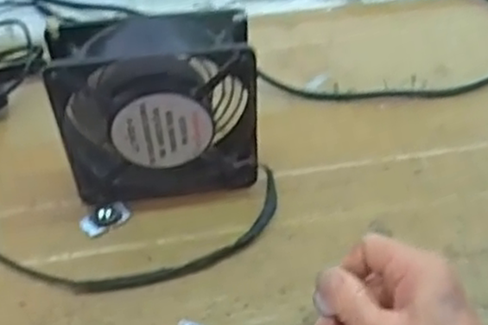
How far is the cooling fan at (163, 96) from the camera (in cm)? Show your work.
Endpoints: (44, 85), (257, 85)
True size ~ 13.4 cm
Size in pixels = 257 - 44 = 213 px
Focal length ~ 690 px
Depth = focal length * true size / size in pixels = 690 * 13.4 / 213 = 43.4 cm
